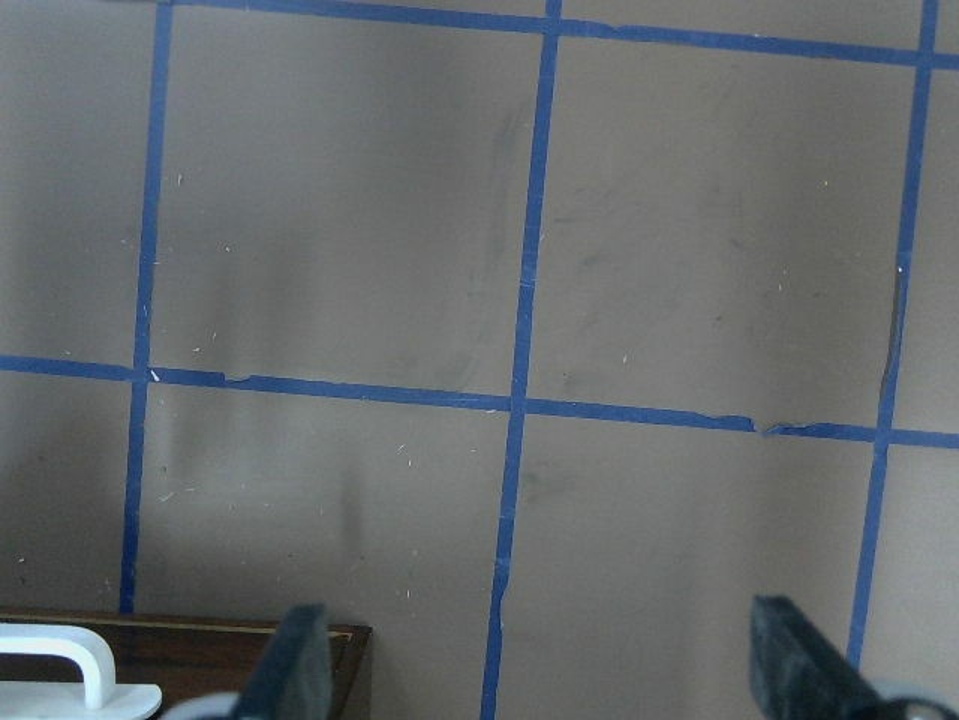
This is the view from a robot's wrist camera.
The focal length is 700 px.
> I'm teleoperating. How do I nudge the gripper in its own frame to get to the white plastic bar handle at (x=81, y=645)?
left: 204 millimeters, down: 95 millimeters and forward: 159 millimeters
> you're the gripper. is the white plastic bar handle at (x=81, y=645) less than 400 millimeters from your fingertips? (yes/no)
yes
